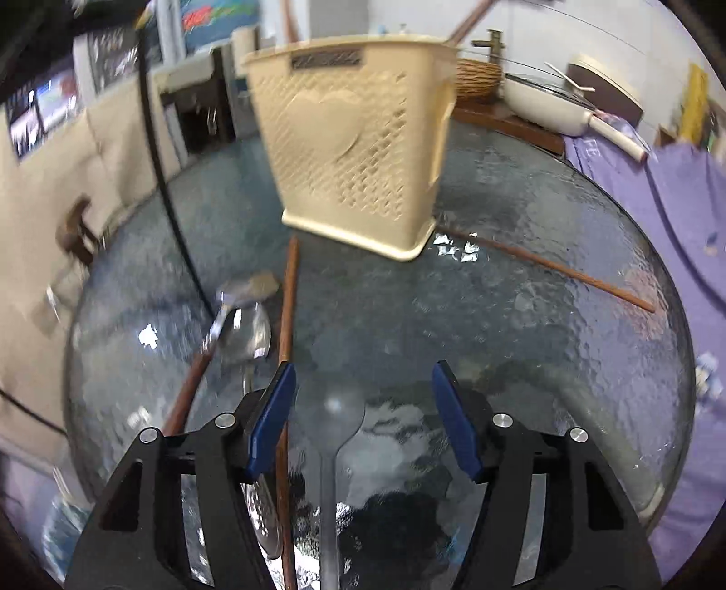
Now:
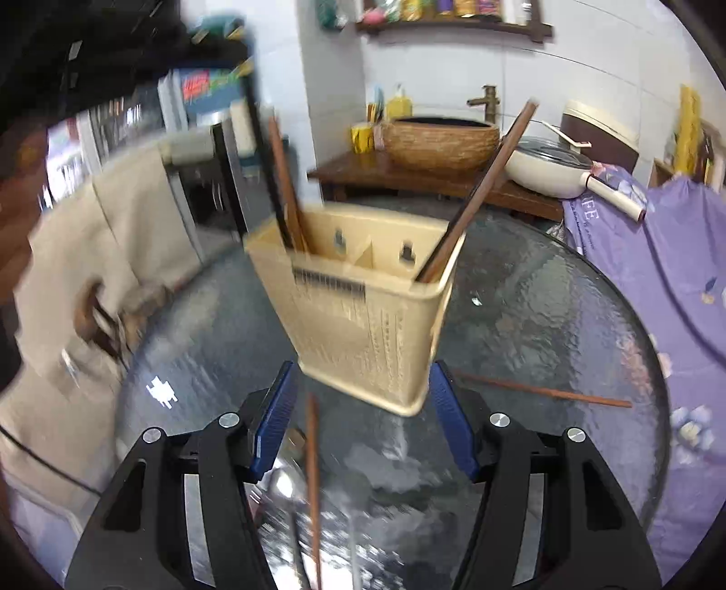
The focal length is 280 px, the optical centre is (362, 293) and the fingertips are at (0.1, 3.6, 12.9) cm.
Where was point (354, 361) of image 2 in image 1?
[345, 183]
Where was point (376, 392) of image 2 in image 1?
[368, 232]
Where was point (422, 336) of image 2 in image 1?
[424, 106]
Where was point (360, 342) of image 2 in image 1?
[353, 138]
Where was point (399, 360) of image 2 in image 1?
[397, 161]
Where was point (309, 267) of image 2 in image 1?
[306, 47]
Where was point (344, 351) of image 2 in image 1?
[334, 167]
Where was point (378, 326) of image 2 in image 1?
[374, 101]
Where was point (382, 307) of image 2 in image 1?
[379, 69]
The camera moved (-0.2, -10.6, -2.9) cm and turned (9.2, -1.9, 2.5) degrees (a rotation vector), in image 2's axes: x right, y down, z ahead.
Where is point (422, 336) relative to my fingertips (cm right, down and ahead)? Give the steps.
Match in image 1: (424, 106)
Lens distortion: too large to triangulate
Estimated depth ≈ 16.3 cm
Right of the camera = (x − centre x) × depth ÷ focal length = (422 − 362) × 16.3 ÷ 280 = 3.5 cm
Down from the camera = (y − centre y) × depth ÷ focal length = (336 − 293) × 16.3 ÷ 280 = 2.5 cm
From the fingertips = (right, down, depth) − fingertips = (3.5, 2.5, 16.3) − (0.1, 3.6, 12.9) = (3.4, -1.1, 3.4) cm
Between the fingers? no
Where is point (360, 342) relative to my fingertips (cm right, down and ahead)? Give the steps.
Match in image 1: (353, 138)
Lens distortion: too large to triangulate
Estimated depth ≈ 19.5 cm
Right of the camera = (x − centre x) × depth ÷ focal length = (360 − 362) × 19.5 ÷ 280 = -0.1 cm
Down from the camera = (y − centre y) × depth ÷ focal length = (342 − 293) × 19.5 ÷ 280 = 3.4 cm
From the fingertips = (right, down, depth) − fingertips = (-0.1, 3.4, 19.5) − (0.1, 3.6, 12.9) = (-0.2, -0.2, 6.6) cm
Between the fingers? no
